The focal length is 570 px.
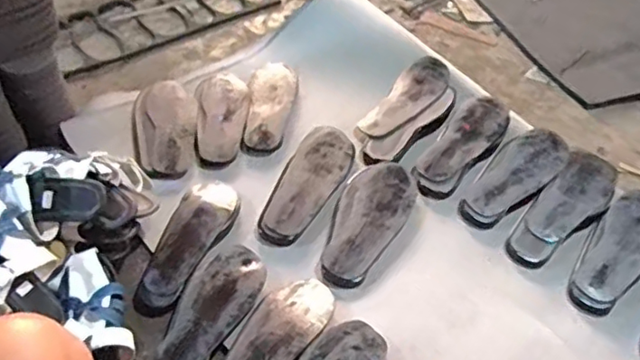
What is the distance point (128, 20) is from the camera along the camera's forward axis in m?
1.33

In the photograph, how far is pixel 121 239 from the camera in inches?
33.59

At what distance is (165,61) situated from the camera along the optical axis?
1240 millimetres

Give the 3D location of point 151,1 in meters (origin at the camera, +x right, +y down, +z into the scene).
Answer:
(-0.410, -0.434, 1.398)

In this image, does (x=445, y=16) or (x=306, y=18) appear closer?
(x=306, y=18)

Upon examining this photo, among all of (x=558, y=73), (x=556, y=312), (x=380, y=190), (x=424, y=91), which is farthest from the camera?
(x=558, y=73)

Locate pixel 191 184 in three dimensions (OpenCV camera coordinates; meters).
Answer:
(-0.224, 0.009, 0.998)

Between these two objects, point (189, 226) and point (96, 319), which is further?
point (189, 226)

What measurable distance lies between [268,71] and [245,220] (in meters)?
0.39

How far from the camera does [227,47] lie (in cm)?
127.3

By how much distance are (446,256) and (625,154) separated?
0.49m

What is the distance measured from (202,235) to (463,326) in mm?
421

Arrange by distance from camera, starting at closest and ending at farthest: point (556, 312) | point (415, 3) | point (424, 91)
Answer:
point (556, 312) < point (424, 91) < point (415, 3)

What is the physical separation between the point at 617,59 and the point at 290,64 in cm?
74.1

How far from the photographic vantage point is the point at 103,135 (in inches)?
41.26

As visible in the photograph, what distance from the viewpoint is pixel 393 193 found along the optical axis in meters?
0.99

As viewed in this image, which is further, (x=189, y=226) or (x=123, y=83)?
(x=123, y=83)

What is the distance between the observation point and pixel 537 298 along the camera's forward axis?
0.89 meters

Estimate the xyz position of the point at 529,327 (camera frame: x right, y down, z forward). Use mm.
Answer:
(311, 220, 853)

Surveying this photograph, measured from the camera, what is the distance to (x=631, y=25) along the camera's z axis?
4.407ft

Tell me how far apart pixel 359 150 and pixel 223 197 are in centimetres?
26.4

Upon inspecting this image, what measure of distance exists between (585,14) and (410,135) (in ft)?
2.07

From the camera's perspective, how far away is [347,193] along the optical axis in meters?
0.99
